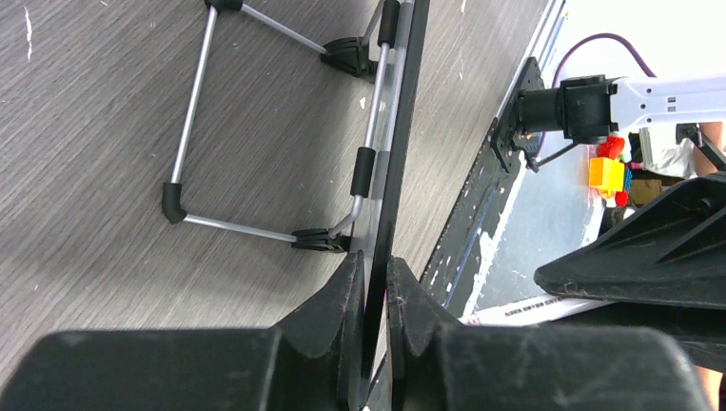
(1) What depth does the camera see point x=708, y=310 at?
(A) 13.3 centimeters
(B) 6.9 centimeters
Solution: A
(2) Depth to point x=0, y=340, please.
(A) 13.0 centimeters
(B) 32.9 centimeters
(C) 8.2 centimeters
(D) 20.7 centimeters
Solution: D
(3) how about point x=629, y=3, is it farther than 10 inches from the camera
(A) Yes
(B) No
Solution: A
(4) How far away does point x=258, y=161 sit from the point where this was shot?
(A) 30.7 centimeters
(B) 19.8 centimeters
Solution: A
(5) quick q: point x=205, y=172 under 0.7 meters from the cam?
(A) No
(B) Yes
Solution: B
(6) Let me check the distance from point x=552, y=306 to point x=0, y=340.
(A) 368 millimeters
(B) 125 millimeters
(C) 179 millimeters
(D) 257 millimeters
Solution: D
